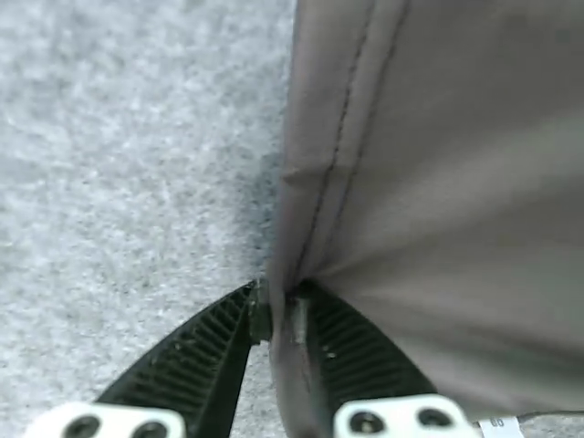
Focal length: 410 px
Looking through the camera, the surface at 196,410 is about 7.9 cm away.
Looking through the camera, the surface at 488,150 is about 9.9 cm away.
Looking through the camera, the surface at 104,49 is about 8.3 cm away.
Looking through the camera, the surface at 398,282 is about 12.2 cm away.
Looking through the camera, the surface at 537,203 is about 10.9 cm away.
